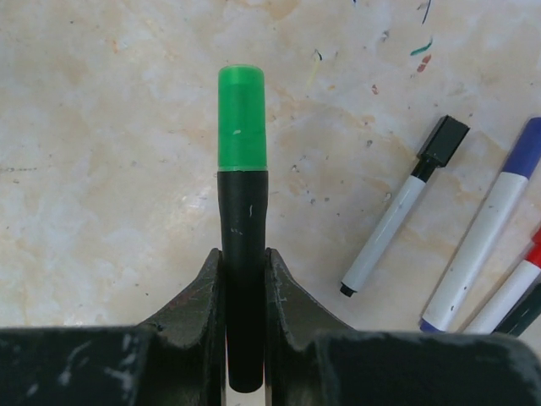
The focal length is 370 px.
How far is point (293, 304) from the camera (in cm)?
9.0
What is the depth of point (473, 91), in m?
0.187
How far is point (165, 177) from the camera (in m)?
0.210
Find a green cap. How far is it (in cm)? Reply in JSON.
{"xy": [242, 109], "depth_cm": 11.2}
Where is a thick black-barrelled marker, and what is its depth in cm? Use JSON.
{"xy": [242, 175], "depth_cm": 11.2}
